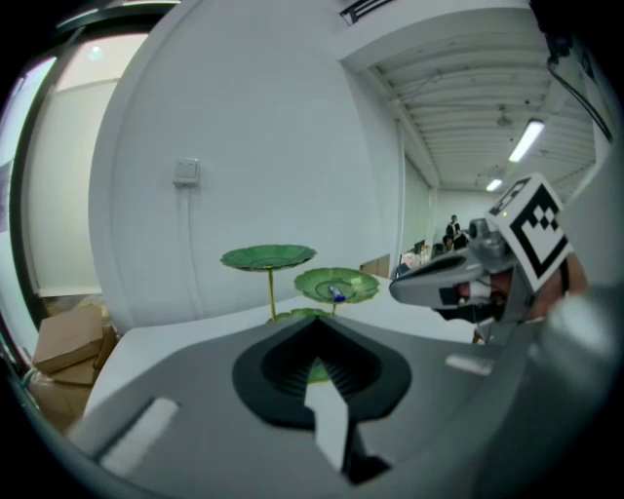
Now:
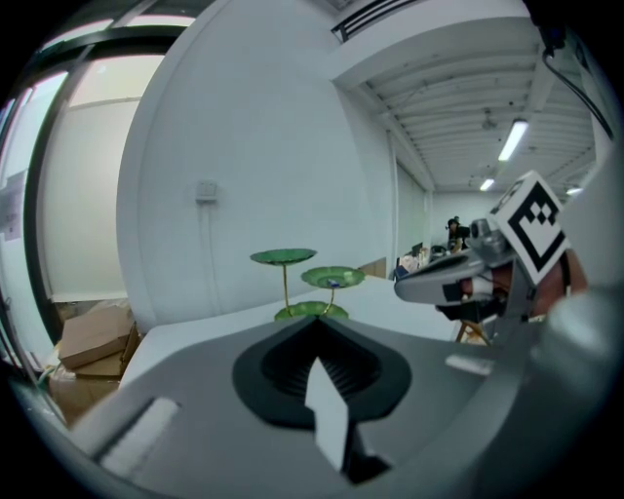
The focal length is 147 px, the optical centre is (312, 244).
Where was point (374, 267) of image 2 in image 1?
[377, 265]
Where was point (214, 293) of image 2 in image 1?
[195, 293]
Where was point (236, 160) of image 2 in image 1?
[224, 137]
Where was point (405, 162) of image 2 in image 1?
[412, 155]
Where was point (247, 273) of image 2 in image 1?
[233, 270]
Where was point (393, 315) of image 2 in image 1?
[404, 328]
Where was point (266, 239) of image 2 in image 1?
[257, 231]
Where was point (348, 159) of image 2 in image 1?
[355, 145]
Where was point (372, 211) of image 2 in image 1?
[378, 205]
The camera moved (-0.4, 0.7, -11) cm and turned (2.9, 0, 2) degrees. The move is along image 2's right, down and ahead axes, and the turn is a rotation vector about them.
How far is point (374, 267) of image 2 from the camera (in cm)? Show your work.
Match in image 1: (377, 265)
Lens distortion: small
Without the rotation = (377, 265) rotated by (-2.9, 0, -2) degrees = (378, 270)
Disparity in x = 378 - 374 = 4 px, too small to triangulate
Depth by eye ~ 145.5 cm
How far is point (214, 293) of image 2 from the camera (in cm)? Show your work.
Match in image 1: (195, 293)
Lens distortion: too large to triangulate
Depth by eye ~ 54.9 cm
